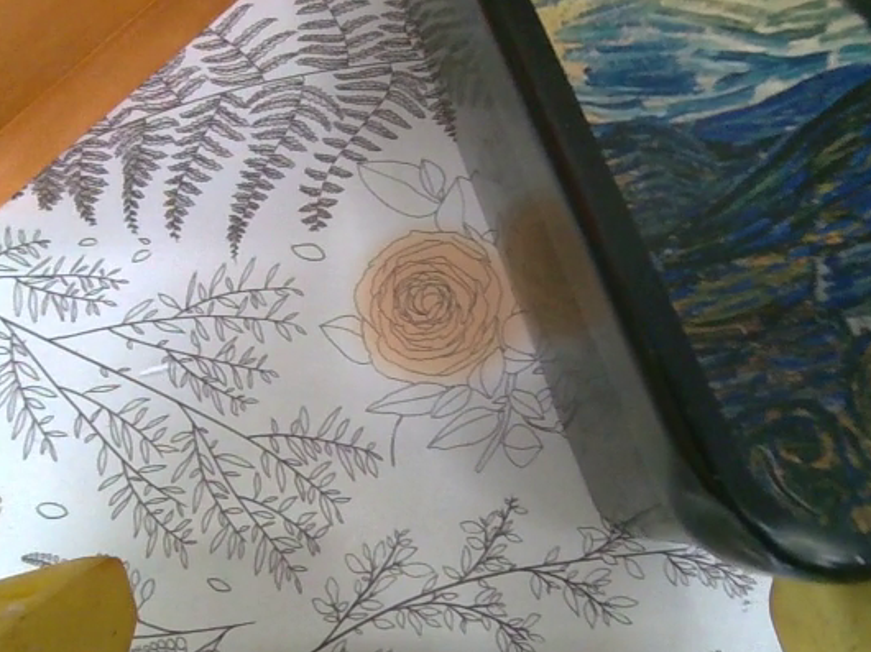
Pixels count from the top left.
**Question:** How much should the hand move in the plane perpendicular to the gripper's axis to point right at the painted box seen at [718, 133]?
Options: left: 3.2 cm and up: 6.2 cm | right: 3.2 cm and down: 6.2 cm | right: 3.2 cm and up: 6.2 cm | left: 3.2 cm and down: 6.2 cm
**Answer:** right: 3.2 cm and up: 6.2 cm

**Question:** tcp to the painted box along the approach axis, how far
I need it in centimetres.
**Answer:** 1.0 cm

